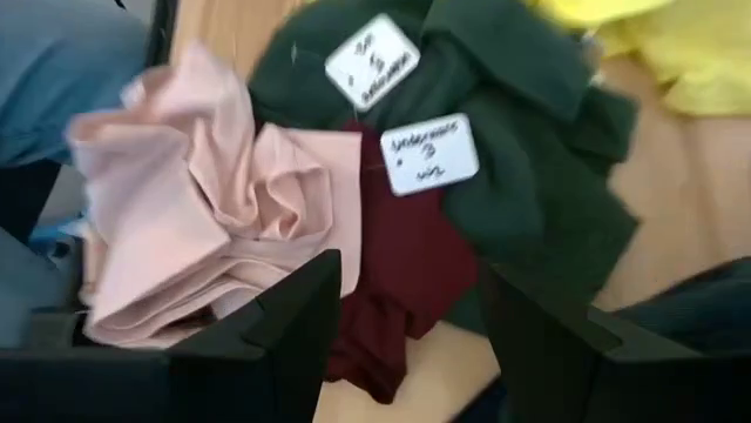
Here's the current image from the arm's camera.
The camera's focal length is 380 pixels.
Q1. In this image, is the dark cloth @ column 418, row 272 less than 0.2 m from the tips of the fingers? Answer yes or no.
A1. yes

